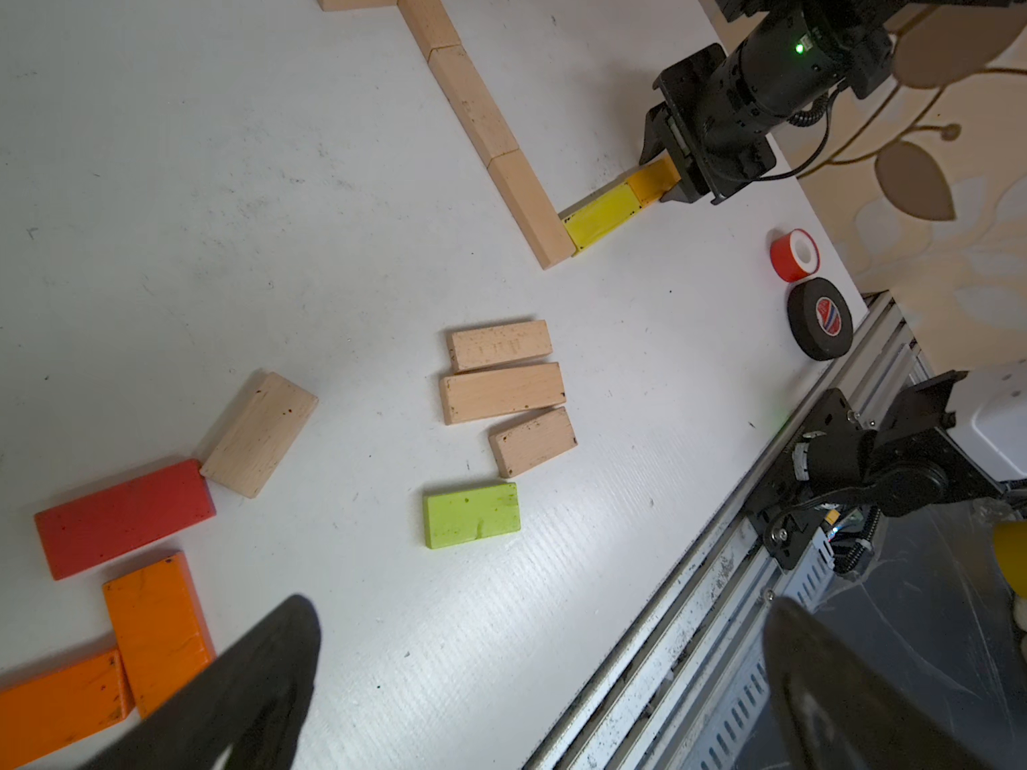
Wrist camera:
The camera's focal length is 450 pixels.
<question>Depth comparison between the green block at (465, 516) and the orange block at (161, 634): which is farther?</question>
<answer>The green block.</answer>
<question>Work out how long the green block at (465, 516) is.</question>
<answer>About 5.9 cm.</answer>
